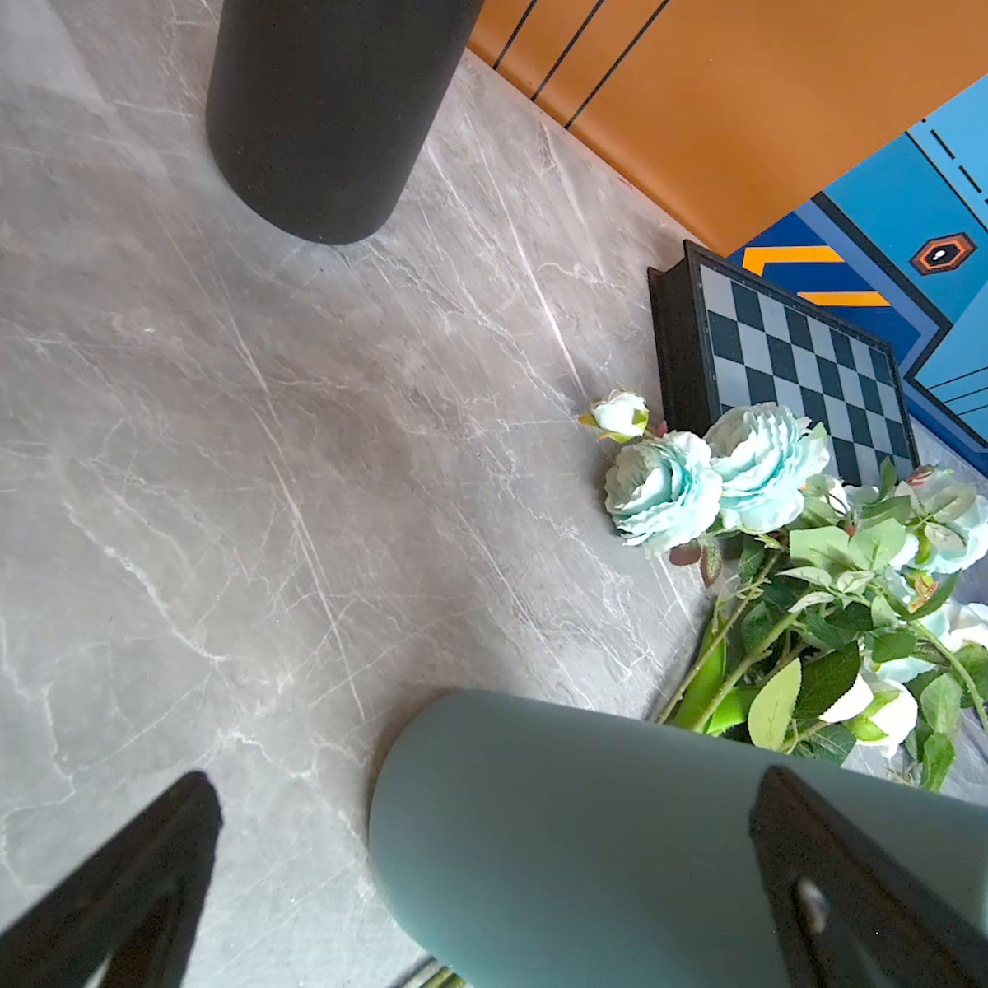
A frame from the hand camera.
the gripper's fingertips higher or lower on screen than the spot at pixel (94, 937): higher
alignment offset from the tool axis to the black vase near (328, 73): left by 6.3 centimetres, then up by 12.5 centimetres
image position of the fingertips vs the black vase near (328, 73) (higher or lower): lower
